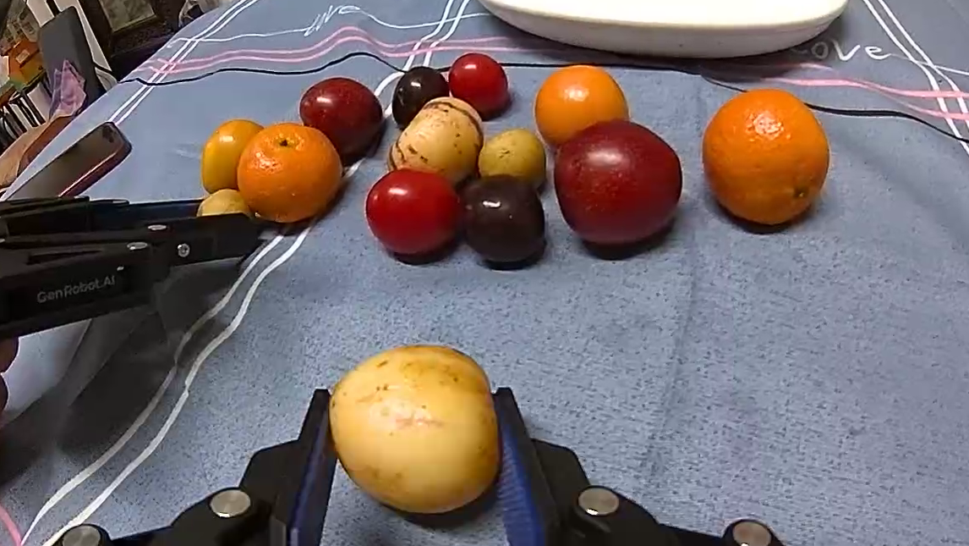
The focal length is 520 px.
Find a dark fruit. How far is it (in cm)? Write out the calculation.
Pixel: (505, 214)
Endpoints: (504, 175), (504, 266)
Apparent size = 266 - 175 = 91 px
True size ≈ 3.0 cm
Distance = focal length * true size / apparent size = 520 * 3.0 / 91 = 17.1 cm
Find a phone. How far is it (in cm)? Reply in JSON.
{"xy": [101, 149], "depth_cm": 36.5}
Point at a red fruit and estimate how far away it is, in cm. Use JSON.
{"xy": [617, 176], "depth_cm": 14.5}
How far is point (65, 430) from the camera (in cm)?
17.1
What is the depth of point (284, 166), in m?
0.20
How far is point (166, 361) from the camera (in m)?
0.18
